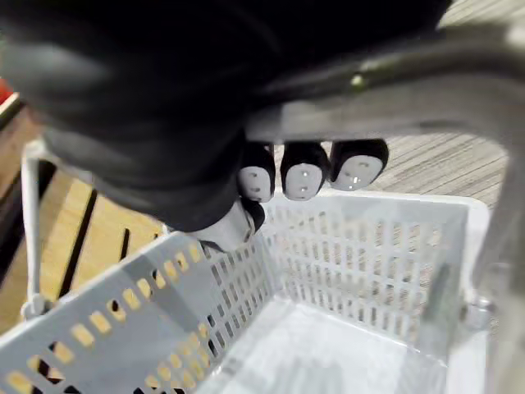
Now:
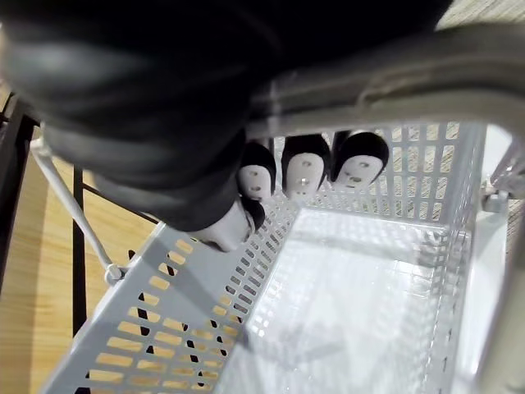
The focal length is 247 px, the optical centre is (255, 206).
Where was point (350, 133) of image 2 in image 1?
on the gripper
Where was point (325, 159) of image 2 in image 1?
on the gripper
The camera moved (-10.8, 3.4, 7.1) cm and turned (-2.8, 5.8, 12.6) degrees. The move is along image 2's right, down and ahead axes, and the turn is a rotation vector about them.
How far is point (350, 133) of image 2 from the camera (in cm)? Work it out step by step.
Match in image 1: it moves with the camera, so can't triangulate
Depth by eye ≈ 9.4 cm
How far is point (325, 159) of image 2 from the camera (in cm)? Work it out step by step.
Match in image 1: it moves with the camera, so can't triangulate
Depth by eye ≈ 9.1 cm
